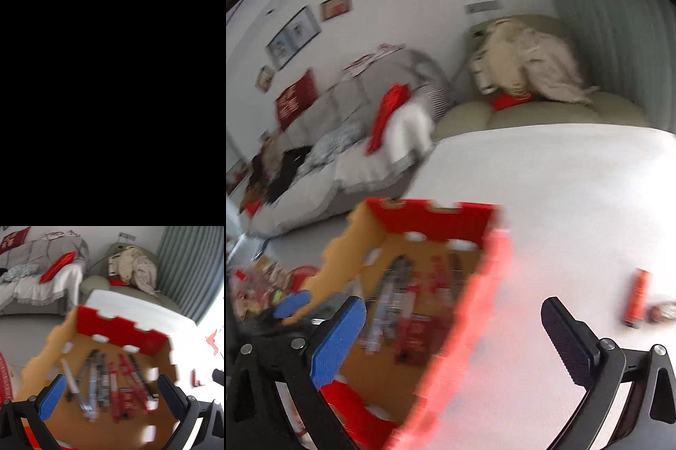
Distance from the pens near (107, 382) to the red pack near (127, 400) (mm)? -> Close to 53 mm.
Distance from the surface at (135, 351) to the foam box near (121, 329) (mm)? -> Close to 75 mm.
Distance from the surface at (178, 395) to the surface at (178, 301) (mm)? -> Close to 1211 mm.
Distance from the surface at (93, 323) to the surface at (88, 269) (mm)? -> Close to 1169 mm.
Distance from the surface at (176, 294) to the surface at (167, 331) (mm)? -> Close to 887 mm.
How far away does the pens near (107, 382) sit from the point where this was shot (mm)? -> About 195 mm from the camera.
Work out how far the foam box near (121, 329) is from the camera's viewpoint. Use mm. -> It's about 240 mm away.
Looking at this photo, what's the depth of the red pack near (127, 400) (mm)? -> Somewhere near 180 mm.
